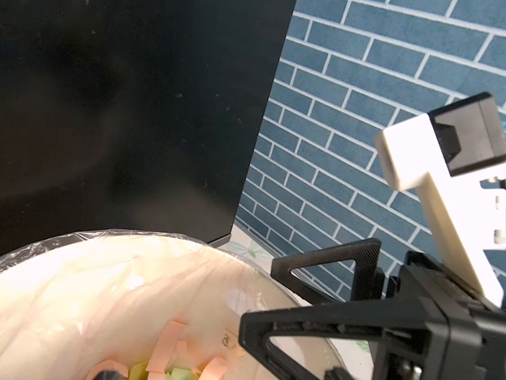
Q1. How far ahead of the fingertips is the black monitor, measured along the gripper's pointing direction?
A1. 15.2 centimeters

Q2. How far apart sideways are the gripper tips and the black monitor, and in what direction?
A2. left by 11.9 centimeters

